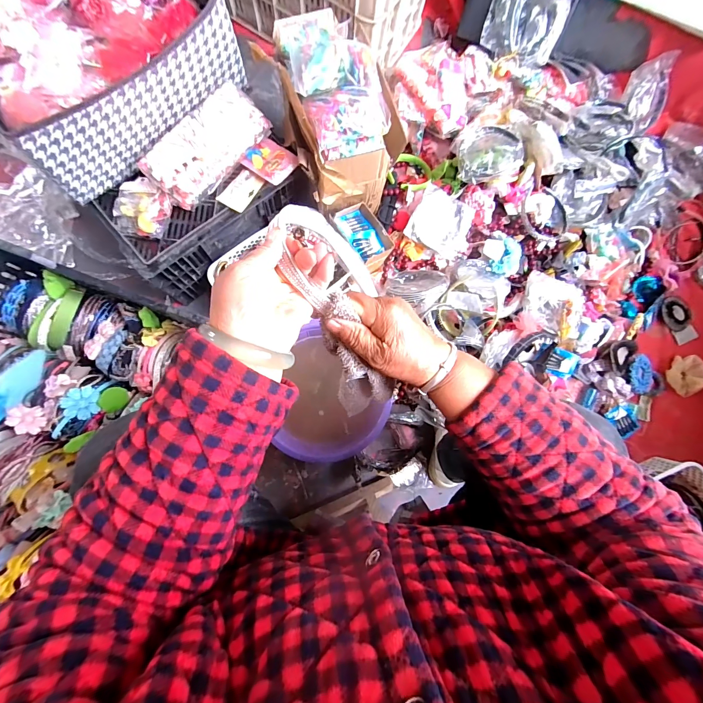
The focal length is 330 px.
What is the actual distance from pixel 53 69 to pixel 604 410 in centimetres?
123.5

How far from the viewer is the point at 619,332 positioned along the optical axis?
31.35 inches

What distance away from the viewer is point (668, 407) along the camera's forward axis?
858mm

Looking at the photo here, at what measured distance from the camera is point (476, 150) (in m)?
0.790

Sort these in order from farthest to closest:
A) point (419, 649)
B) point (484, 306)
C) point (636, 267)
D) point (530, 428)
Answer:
1. point (636, 267)
2. point (484, 306)
3. point (530, 428)
4. point (419, 649)

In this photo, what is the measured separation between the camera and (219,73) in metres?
0.587

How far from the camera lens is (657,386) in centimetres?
86.6

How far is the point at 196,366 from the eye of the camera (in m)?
0.221

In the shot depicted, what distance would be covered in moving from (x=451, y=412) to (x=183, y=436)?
214 mm

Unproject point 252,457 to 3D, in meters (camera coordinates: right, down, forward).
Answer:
(-0.076, 0.082, 0.251)

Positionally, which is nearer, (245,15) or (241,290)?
(241,290)

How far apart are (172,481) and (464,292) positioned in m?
0.668

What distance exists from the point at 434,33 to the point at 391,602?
1398 millimetres

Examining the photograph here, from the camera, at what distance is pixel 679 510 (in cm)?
25.9

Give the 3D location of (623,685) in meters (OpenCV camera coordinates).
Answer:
(0.124, 0.152, 0.148)

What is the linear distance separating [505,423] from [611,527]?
0.110 meters

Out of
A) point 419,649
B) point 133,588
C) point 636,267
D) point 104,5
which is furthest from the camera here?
point 636,267

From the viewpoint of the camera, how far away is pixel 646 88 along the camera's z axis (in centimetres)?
94.0

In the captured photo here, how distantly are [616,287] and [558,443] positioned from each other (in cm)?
76.5

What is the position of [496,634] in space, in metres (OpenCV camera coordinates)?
(0.083, 0.162, 0.186)

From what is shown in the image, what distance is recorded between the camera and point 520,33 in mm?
878

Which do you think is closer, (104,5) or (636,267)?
(104,5)

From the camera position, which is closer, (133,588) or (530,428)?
(133,588)
